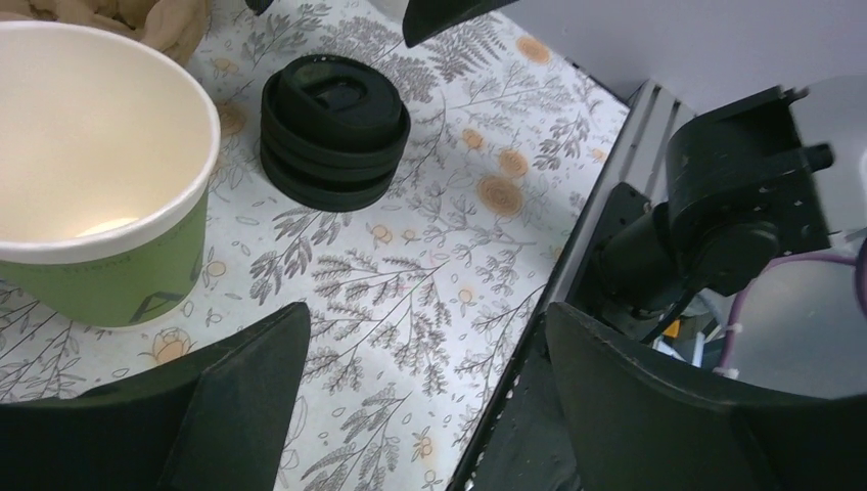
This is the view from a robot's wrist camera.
Q1. Which way would a fan aimed from the cup at pixel x=109, y=122 at the lid at pixel x=338, y=97 push the air, right or left as seen by the camera?
A1. right

Q2. Suppose the image were accidentally flipped top-to-bottom. On which side of centre would the cup at pixel x=109, y=122 then be, right or left?
A2. left

Q3. Considering only the lid at pixel x=338, y=97 and the cup at pixel x=109, y=122, is the lid at pixel x=338, y=97 in the background or the foreground?
A3. the background

